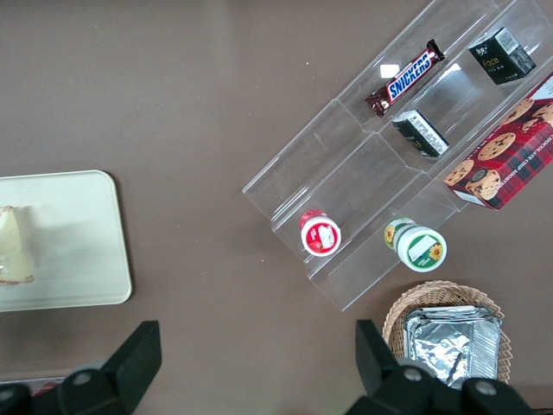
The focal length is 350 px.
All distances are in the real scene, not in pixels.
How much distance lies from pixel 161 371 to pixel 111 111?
503mm

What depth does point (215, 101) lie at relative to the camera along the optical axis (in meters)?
0.593

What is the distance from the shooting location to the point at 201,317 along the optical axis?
66.4 cm

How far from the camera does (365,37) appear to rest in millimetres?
569

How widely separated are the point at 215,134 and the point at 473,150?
0.409 meters

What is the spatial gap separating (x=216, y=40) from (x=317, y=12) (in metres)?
0.173

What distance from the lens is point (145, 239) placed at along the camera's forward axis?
25.26 inches

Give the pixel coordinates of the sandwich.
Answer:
[15,246]

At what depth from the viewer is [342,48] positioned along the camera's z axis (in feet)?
1.882

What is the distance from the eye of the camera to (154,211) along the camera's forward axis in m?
0.632

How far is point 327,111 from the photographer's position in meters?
0.588

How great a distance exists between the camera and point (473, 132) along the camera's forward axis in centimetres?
55.5

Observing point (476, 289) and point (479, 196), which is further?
point (476, 289)

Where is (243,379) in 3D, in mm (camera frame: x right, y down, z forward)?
(-77, 346, 683)

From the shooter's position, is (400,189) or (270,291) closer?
(400,189)

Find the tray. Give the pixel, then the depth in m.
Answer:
[78,251], 0.648 m

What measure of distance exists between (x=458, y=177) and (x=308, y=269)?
0.299 meters

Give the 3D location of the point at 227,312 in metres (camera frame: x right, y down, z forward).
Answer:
(-0.104, 0.207, 0.660)
